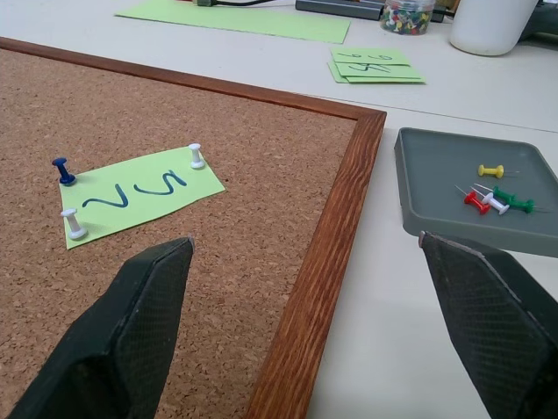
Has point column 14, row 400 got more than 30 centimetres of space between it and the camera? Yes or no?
No.

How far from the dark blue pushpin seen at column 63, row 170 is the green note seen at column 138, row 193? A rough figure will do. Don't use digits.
Four centimetres.

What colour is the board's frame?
Reddish brown

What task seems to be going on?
Pinning a note to a cork board with pushpins.

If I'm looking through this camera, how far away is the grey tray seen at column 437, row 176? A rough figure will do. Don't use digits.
Twenty-one centimetres.

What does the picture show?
A gripper's two dark fingers are over a framed cork board with a green note pinned to it, beside a grey tray of pushpins and more green paper on a white table.

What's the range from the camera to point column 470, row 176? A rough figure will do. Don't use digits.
Twenty-one centimetres.

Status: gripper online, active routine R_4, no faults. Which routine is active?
R_4

